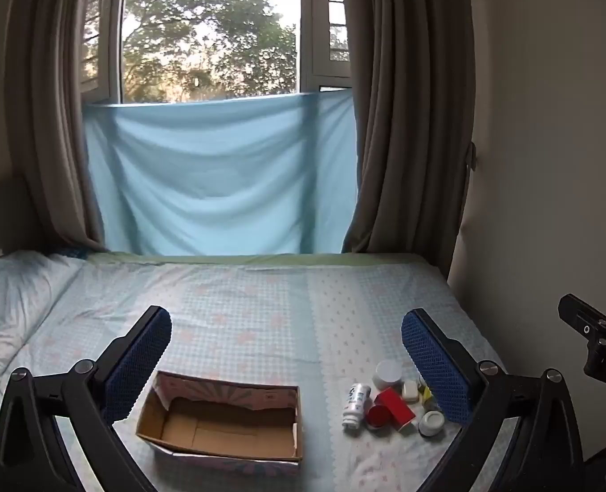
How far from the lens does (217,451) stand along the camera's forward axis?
1.446 ft

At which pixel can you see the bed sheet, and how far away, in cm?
(244,316), 81.0 cm

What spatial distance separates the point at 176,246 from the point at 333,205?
805 millimetres

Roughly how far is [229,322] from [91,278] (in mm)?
657

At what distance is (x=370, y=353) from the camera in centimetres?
69.7

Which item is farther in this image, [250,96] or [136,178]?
[136,178]

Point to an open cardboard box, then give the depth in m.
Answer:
(223, 426), 0.498 m

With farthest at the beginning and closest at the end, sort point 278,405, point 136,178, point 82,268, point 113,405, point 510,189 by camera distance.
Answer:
point 136,178 > point 82,268 > point 510,189 > point 278,405 > point 113,405

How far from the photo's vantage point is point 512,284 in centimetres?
75.2

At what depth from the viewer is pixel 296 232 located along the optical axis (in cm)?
131.3

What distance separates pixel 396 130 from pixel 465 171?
1.114 feet

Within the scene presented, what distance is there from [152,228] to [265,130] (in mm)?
743

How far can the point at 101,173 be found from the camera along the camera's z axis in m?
1.065

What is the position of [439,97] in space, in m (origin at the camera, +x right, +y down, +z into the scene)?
(0.523, -0.547, 0.827)

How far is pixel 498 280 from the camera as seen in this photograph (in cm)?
82.7

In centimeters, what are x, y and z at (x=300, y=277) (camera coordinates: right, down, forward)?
(-0.8, 11.2, 98.1)

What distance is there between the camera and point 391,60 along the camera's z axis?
73.9 cm

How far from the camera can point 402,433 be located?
485 millimetres

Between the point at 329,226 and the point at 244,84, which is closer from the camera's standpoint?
the point at 244,84
